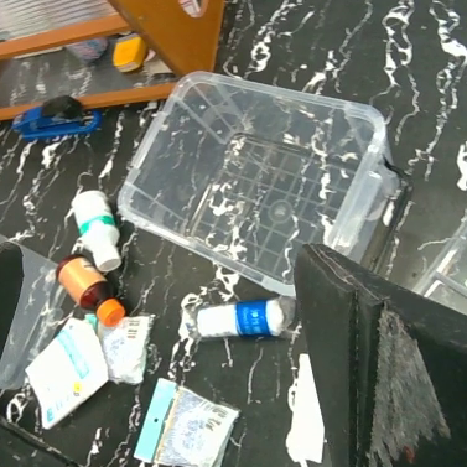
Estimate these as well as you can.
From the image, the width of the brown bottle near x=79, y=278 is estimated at 1.6in.
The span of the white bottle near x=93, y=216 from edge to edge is 1.6in.
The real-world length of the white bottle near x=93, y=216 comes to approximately 4.2in.
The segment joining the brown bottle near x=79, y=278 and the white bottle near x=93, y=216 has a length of 3.0in.
